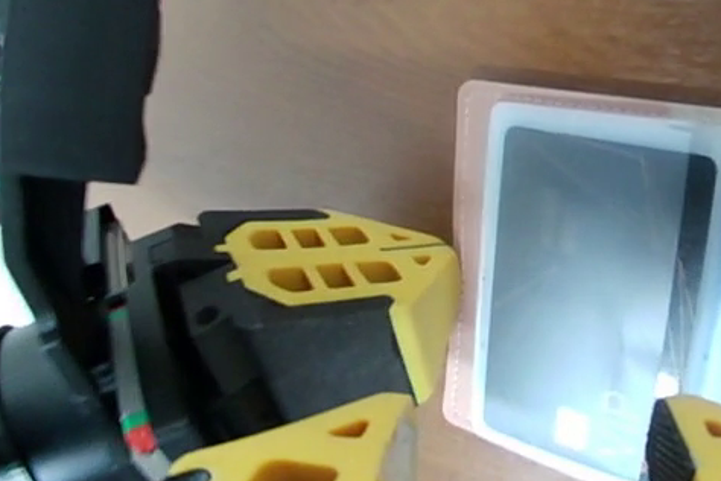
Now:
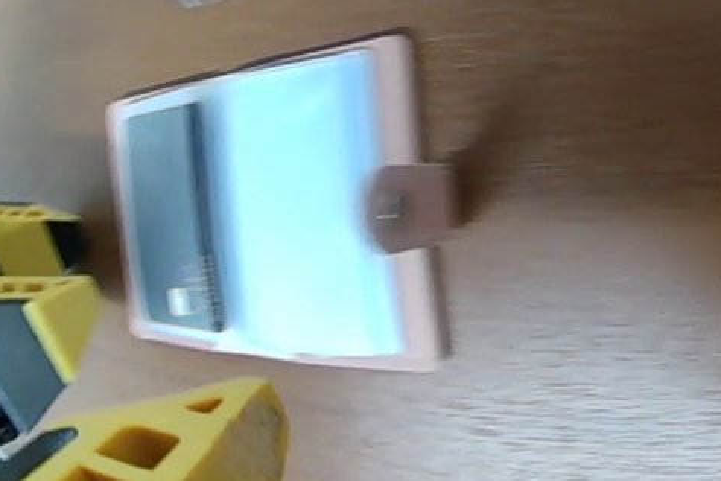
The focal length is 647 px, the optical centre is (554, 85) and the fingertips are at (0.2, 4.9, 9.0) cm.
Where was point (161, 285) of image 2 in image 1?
[532, 394]
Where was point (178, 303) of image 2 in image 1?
[569, 430]
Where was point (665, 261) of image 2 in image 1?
out of view
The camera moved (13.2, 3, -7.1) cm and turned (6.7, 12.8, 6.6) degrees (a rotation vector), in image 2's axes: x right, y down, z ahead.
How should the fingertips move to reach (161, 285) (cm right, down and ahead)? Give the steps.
In image 1: (532, 394)
Lens distortion: too large to triangulate
Depth by eye ≈ 21.7 cm
Right of the camera ≈ -16.2 cm
Down from the camera ≈ 8.2 cm
Offset = (right, down, depth) - fingertips = (-16.2, 8.2, 21.7) - (0.2, 4.9, 9.0) = (-16.4, 3.3, 12.7) cm
Is that point where the fingertips would close? no
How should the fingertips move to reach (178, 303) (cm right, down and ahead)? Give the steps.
In image 1: (569, 430)
Lens distortion: too large to triangulate
Depth by eye ≈ 21.3 cm
Right of the camera ≈ -15.1 cm
Down from the camera ≈ 8.7 cm
Offset = (right, down, depth) - fingertips = (-15.1, 8.7, 21.3) - (0.2, 4.9, 9.0) = (-15.3, 3.8, 12.3) cm
Is that point where the fingertips would close? no
